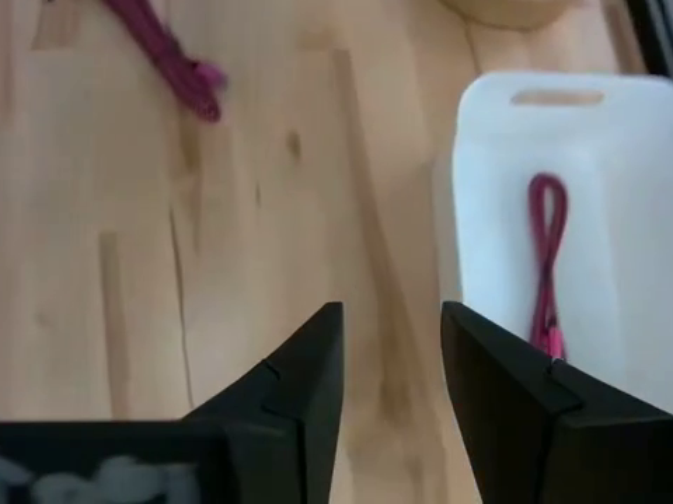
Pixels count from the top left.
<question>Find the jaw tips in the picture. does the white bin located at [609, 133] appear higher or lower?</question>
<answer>higher</answer>
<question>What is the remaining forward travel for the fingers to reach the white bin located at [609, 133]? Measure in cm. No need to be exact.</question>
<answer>roughly 21 cm</answer>
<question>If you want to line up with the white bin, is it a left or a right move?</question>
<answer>right</answer>
